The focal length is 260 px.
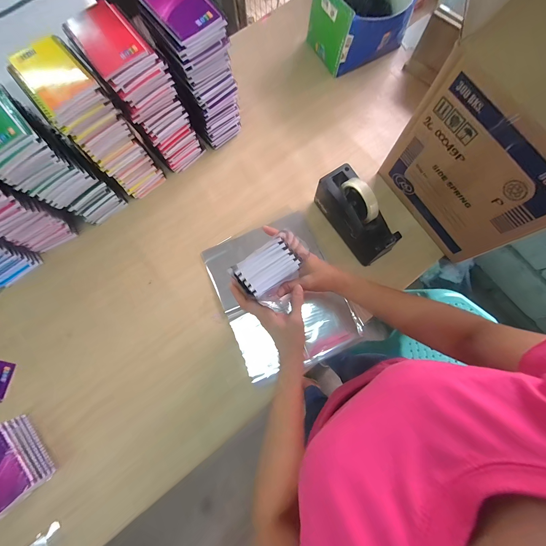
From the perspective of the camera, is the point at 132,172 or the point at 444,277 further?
the point at 444,277

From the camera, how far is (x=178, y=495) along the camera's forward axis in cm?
143.2

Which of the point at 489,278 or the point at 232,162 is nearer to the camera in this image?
the point at 232,162

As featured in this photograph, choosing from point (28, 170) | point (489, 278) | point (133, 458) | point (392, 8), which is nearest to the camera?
point (28, 170)

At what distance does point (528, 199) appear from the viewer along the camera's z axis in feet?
1.266

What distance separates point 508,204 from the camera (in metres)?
0.415

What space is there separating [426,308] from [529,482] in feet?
0.868

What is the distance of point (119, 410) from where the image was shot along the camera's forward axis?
0.562 metres

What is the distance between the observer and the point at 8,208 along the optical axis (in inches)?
18.35

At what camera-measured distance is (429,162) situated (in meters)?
0.499

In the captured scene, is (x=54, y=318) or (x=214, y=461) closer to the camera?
(x=54, y=318)

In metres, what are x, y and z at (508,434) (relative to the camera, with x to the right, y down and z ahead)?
(0.151, 0.103, 0.166)

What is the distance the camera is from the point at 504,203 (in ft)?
1.379

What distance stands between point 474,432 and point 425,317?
0.230 m

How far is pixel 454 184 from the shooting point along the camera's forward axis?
481mm

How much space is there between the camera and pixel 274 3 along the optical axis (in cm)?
155.6

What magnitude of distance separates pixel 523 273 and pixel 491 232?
1.183 metres

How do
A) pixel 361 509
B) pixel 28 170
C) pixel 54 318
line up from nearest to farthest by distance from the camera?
pixel 361 509
pixel 28 170
pixel 54 318

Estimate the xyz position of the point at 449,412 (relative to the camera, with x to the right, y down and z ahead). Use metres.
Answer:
(0.133, 0.104, 0.195)

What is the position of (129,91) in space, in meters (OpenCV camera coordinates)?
(-0.238, -0.300, 0.427)

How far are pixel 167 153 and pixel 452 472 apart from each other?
681 mm

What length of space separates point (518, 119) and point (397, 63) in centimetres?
54.7

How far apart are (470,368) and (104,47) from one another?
63.2 cm
